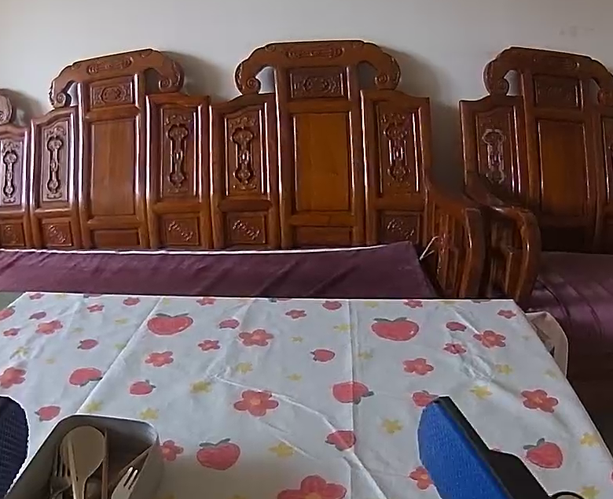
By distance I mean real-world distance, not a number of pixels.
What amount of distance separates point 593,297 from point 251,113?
1.129m

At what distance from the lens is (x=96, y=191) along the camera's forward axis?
5.087 ft

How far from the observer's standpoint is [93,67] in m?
1.488

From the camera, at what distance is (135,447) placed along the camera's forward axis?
0.478 m

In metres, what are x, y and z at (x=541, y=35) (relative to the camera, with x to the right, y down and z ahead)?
(0.817, -0.711, 1.383)

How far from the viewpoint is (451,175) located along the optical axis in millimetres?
1547

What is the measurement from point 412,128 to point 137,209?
0.930 meters

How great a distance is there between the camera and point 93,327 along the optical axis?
2.579 feet

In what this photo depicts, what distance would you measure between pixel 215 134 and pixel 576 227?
3.997 ft

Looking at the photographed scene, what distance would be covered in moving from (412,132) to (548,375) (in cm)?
98.4

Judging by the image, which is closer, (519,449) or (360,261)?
(519,449)

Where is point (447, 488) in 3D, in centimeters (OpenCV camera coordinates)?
(3.6, 5.5, 10.2)

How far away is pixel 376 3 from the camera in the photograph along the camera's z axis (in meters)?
1.410

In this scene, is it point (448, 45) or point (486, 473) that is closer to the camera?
point (486, 473)

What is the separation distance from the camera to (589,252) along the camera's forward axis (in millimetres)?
1415

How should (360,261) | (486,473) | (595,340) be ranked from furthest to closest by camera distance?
(360,261), (595,340), (486,473)

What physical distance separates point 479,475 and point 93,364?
2.279 feet

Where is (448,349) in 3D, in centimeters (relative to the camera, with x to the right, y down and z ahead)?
(22.1, 14.9, 71.4)

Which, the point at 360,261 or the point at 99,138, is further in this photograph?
the point at 99,138

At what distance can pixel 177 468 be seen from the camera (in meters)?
0.477

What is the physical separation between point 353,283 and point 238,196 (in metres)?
0.516

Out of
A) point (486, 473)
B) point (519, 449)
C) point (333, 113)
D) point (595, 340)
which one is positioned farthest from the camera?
point (333, 113)

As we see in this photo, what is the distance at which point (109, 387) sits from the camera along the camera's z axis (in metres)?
0.615
